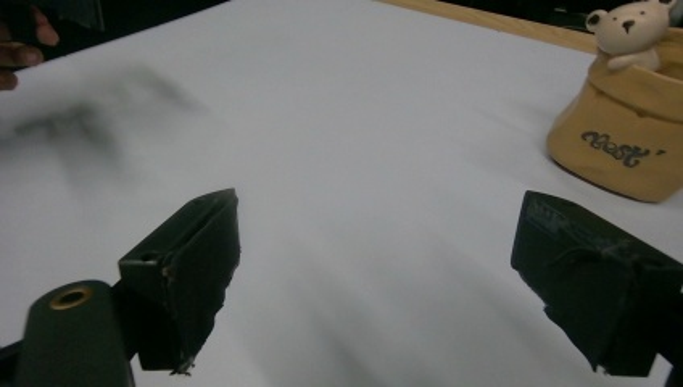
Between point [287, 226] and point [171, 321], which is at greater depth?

Point [287, 226].

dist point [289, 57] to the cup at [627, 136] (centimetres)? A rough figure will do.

33 centimeters.

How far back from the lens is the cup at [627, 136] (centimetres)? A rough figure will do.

19 centimeters.

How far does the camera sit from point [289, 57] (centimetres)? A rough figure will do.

40 centimeters.

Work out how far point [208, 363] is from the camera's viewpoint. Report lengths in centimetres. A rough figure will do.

17 centimeters.

